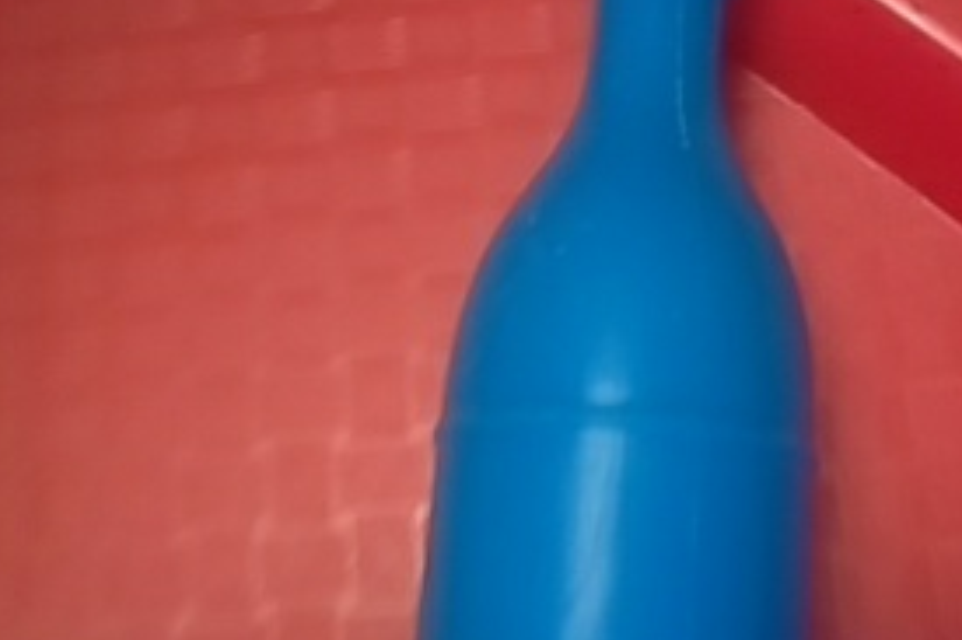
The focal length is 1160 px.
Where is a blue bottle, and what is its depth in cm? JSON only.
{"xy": [610, 631], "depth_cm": 8.8}
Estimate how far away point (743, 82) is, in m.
0.132
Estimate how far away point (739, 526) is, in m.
0.093
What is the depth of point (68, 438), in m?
0.122
